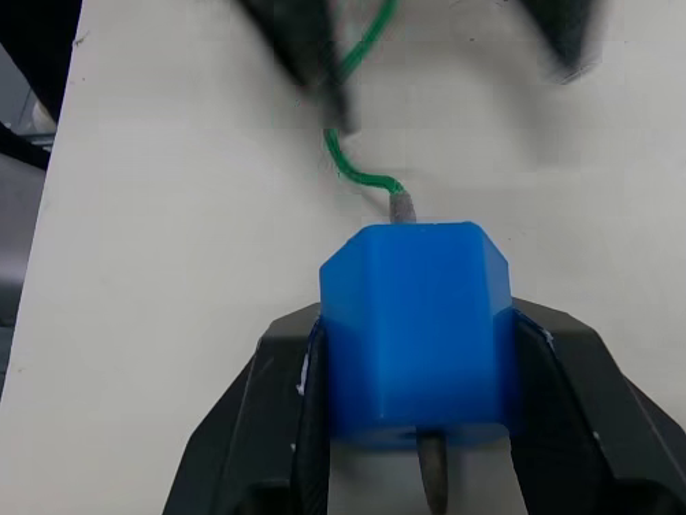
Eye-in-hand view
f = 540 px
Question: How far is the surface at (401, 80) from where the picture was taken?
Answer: ~4.8 in

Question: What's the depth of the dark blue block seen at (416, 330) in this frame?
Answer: ~2.9 in

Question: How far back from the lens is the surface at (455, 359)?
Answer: ~2.8 in

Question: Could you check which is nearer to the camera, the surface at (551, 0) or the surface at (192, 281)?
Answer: the surface at (551, 0)

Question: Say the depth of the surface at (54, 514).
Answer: ~3.7 in

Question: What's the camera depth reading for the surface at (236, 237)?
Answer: ~4.4 in

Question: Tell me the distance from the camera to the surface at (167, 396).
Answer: ~3.9 in

